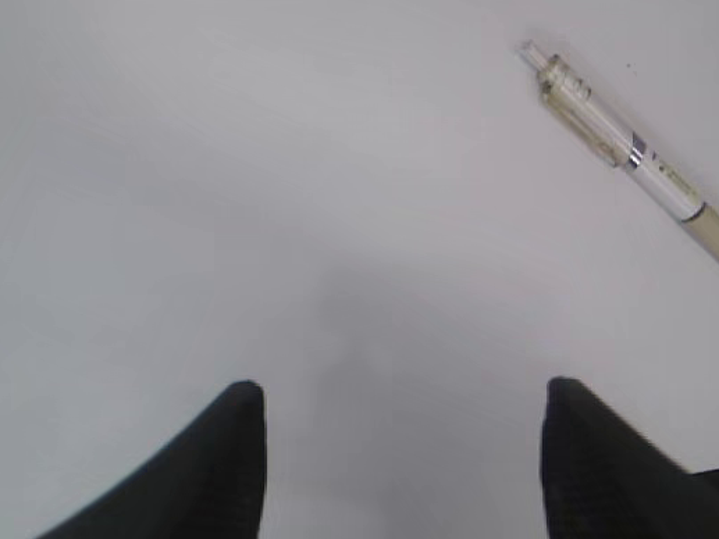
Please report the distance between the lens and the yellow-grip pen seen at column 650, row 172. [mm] 264 millimeters
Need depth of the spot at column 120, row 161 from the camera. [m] 0.254 meters
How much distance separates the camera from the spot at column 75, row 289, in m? 0.261 meters
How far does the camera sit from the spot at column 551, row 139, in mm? 267 millimeters
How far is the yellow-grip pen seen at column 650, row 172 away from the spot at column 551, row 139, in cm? 4.1 centimeters
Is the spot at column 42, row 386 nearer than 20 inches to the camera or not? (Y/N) Y
